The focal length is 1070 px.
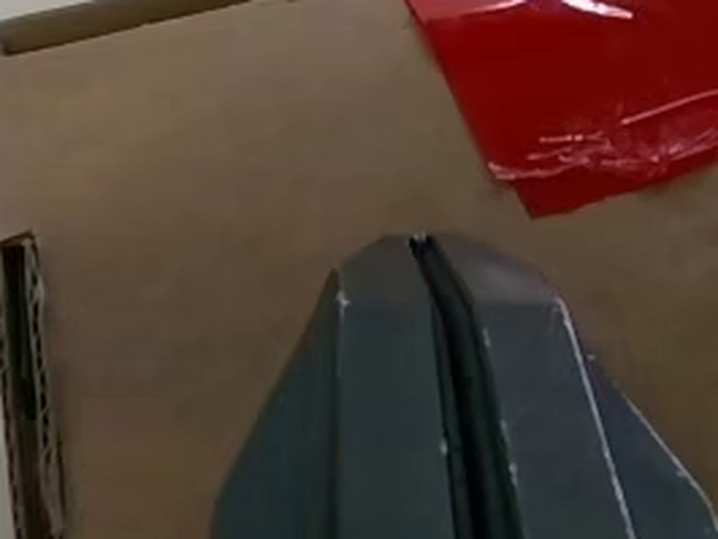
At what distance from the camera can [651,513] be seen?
0.206 feet

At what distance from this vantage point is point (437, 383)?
0.07 metres

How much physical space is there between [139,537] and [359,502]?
3.7 cm

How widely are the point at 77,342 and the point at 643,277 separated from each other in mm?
56

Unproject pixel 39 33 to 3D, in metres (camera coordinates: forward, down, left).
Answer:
(0.128, -0.029, 0.039)

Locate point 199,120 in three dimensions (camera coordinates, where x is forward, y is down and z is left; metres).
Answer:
(0.119, -0.017, 0.018)

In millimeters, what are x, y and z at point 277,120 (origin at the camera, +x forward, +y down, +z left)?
(119, -17, 9)

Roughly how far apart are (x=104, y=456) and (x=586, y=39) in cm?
7.0

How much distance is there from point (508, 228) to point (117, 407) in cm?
4.2

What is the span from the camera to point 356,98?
12.0 centimetres

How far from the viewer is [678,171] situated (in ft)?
0.37

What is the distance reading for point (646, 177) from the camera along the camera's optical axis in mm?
113

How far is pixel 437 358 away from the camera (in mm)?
71

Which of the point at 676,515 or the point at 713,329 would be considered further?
the point at 713,329

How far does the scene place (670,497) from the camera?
2.53 inches

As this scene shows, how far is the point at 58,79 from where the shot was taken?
12.4 centimetres

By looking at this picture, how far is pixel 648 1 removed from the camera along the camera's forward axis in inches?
4.90

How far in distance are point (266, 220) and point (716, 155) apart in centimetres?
4.8
